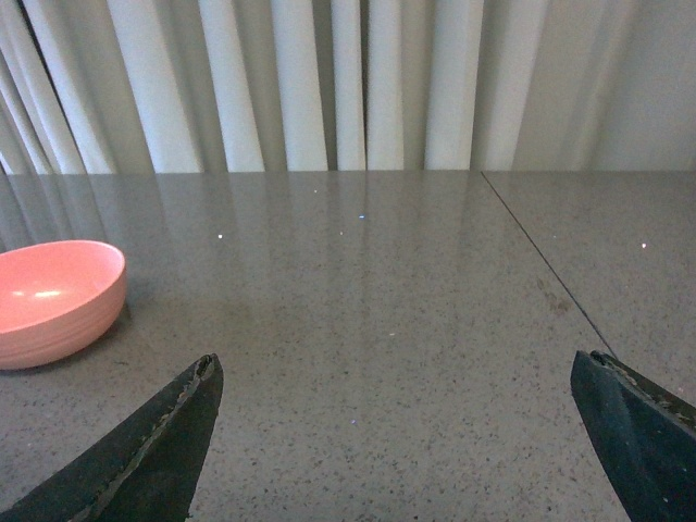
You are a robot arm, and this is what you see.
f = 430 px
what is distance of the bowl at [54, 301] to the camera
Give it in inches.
14.7in
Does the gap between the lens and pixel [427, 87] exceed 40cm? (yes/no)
yes
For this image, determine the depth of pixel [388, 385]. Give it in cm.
30.1cm
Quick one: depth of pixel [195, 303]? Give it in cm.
39.2cm
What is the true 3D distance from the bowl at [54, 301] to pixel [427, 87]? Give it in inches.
22.6in
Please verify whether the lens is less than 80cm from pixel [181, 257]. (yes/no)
yes
